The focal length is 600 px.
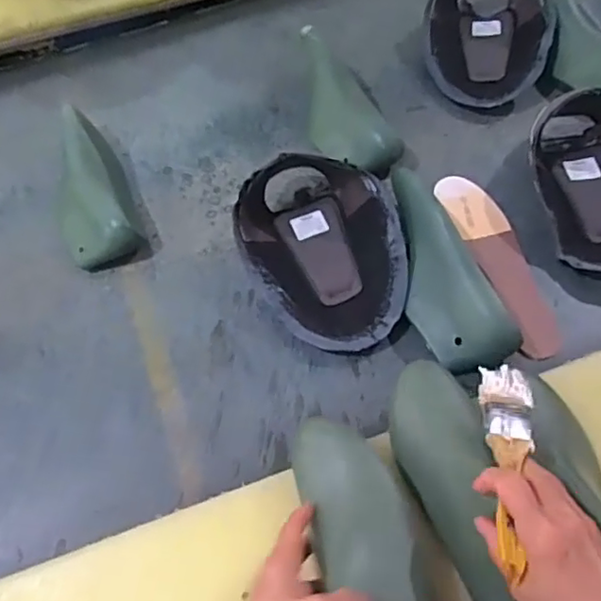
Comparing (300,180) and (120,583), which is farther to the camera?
(300,180)

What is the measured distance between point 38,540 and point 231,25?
759 mm

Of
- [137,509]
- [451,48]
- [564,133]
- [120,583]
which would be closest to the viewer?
[120,583]

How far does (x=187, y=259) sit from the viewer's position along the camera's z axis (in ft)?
2.428

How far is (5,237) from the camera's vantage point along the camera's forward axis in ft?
2.555

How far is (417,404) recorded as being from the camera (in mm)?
547

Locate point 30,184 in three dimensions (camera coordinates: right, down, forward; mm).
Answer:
(-365, -157, 814)

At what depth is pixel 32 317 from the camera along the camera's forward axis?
0.715 m

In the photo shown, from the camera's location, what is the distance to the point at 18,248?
30.06 inches

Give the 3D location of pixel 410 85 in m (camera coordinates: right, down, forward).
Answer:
(0.152, -0.297, 0.831)

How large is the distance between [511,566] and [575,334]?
1.082 feet

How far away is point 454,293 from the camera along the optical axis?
636 mm

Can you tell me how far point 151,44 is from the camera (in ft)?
3.035

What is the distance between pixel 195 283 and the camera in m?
0.721

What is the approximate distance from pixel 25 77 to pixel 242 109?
35.1 centimetres

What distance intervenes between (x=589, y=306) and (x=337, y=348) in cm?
28.6

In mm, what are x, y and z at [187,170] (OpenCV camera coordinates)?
(-151, -174, 804)

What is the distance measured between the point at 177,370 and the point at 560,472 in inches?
15.57

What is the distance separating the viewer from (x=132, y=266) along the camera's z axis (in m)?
0.737

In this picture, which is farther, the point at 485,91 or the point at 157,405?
the point at 485,91

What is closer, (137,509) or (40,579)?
(40,579)

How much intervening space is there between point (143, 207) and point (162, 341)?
19.7cm

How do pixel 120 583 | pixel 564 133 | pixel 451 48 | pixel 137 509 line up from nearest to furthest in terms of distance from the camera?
pixel 120 583, pixel 137 509, pixel 564 133, pixel 451 48
